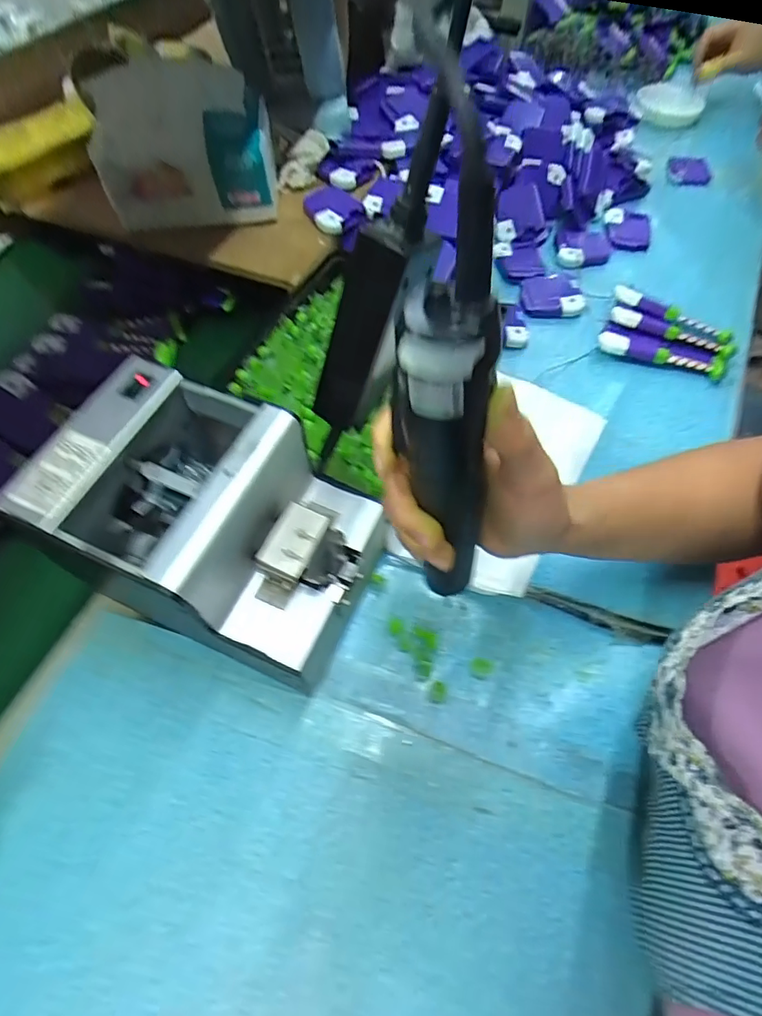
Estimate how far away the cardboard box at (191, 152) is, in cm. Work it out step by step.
Edge pixels: (88, 147), (272, 147)
Real span ≈ 18.9 cm
Span in pixels = 272 − 88 = 184 px
Focal length ≈ 510 px
Distance from the camera = focal length × real span ÷ span in pixels = 510 × 18.9 ÷ 184 = 52.4 cm
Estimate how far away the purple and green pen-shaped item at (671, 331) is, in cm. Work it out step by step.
Edge pixels: (610, 313), (734, 352)
Real span ≈ 13.2 cm
Span in pixels = √((734 − 610)² + (352 − 313)²) = 130 px
Distance from the camera = focal length × real span ÷ span in pixels = 510 × 13.2 ÷ 130 = 51.8 cm
